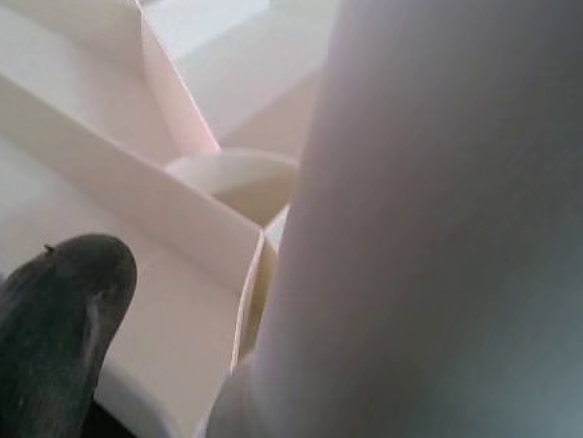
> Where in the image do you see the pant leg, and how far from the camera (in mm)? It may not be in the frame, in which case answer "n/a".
n/a
> Give the pixel coordinates of a leg. It may not be in the frame, in which case answer "n/a".
482,190
> Tell me the distance between the camera and the spot at pixel 355,273.
Approx. 70 millimetres
